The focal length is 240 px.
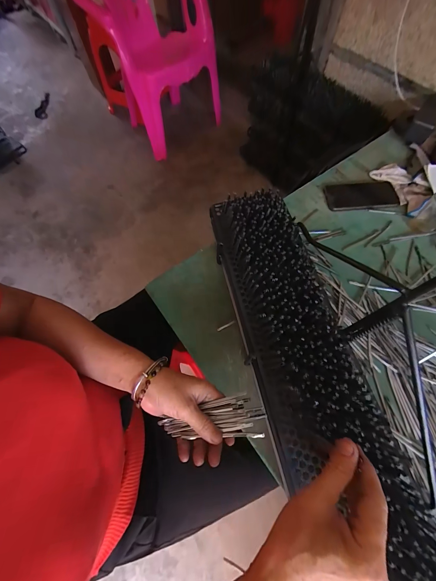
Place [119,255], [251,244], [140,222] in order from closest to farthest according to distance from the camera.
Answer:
[251,244]
[119,255]
[140,222]

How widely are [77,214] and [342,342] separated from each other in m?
1.64

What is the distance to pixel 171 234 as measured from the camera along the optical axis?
1.26m

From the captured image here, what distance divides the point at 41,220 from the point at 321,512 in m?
1.79

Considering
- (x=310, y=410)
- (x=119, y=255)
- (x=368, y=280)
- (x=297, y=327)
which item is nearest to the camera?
(x=310, y=410)

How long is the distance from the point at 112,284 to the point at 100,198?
0.67 meters

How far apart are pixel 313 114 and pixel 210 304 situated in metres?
1.04

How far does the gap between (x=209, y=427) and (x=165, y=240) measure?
108.3 centimetres

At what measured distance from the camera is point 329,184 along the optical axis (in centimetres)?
59.9

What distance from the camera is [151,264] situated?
1.22 m

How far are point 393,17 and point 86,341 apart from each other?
1.26 metres

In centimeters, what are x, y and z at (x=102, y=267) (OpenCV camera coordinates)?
(-60.1, -12.1, 125.4)

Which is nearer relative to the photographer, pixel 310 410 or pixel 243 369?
pixel 310 410

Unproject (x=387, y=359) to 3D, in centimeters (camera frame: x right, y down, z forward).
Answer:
(29.9, 12.2, 42.7)

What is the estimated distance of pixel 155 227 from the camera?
1.34m

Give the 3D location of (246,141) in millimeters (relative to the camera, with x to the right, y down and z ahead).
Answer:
(158, -818, 1320)

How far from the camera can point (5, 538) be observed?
17.4cm

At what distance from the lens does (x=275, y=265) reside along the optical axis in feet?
1.22

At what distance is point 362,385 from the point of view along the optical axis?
0.991 ft

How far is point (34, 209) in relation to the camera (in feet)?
4.93

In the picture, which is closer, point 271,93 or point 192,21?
point 271,93

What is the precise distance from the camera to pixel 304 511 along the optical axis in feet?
0.67

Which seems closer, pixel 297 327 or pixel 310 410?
pixel 310 410
